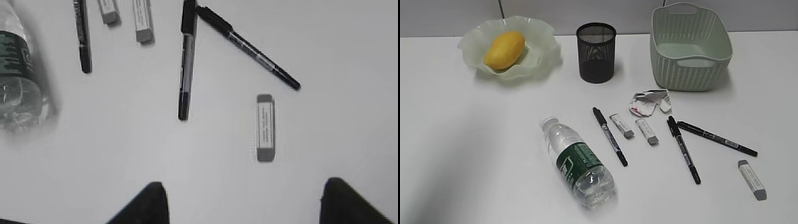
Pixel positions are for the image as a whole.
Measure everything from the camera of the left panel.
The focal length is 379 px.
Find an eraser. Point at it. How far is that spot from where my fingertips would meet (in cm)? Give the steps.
Where the fingertips would meet: pixel (245, 208), depth ≈ 12.1 cm
Eraser: pixel (266, 127), depth ≈ 36.7 cm
Ahead = object depth - fingertip depth = 36.7 - 12.1 = 24.6 cm
Right of the fingertips ≈ 1.7 cm
Down from the fingertips ≈ -2.6 cm
Distance = sqrt(ahead^2 + right^2 + down^2) = sqrt(24.6^2 + 1.7^2 + (-2.6)^2) = 24.8 cm
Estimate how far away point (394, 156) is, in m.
0.362
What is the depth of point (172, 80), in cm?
39.7
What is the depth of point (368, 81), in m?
0.383
